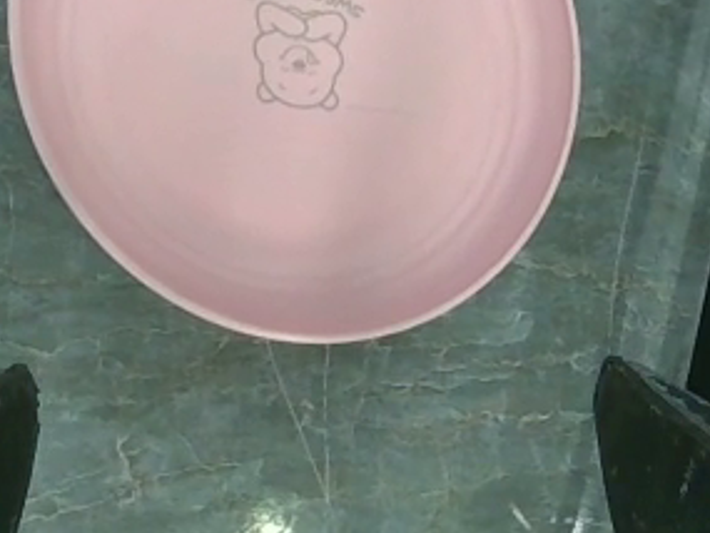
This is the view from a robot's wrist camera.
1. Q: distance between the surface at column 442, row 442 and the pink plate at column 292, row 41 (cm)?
Close to 15.5 centimeters.
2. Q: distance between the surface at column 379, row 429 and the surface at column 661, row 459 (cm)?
Close to 23.9 centimeters.
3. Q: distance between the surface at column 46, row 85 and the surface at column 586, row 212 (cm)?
Close to 21.3 centimeters.
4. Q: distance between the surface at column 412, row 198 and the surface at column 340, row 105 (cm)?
Close to 4.2 centimeters.
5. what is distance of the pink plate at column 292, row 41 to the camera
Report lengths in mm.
Around 341 millimeters.
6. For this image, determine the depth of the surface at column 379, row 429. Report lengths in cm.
About 35.5 centimeters from the camera.
